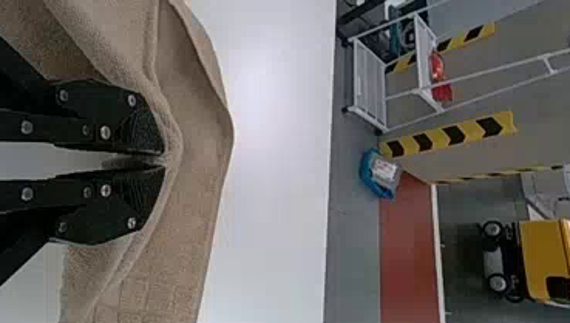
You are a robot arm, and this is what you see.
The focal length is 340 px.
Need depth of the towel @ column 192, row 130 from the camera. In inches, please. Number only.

15.0

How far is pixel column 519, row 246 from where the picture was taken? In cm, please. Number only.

339.2

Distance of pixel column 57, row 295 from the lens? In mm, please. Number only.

289

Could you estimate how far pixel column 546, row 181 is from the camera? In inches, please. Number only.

222.2

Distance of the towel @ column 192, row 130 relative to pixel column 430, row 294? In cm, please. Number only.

262.1

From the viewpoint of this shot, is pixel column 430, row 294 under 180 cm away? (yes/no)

no

